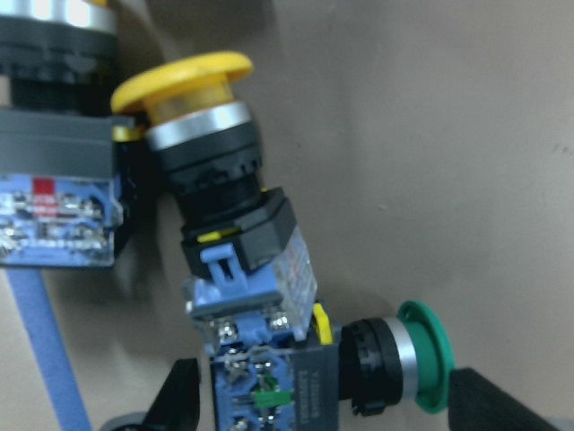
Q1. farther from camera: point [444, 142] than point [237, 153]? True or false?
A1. True

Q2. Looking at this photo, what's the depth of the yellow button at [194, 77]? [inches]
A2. Approximately 3.9 in

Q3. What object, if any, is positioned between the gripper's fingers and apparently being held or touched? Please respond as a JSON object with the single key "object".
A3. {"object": "push-button switch with a green cap"}

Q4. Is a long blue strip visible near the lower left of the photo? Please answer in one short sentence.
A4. Yes, a long blue strip is visible there.

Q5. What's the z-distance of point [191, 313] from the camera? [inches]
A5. Approximately 4.5 in

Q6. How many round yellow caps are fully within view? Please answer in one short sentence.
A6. There is one round yellow cap fully within view.

